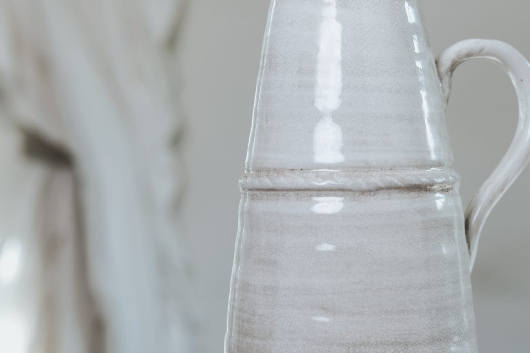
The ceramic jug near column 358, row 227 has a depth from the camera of 697 mm.
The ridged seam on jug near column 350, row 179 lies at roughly 695 mm from the camera.
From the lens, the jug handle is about 751 mm away.
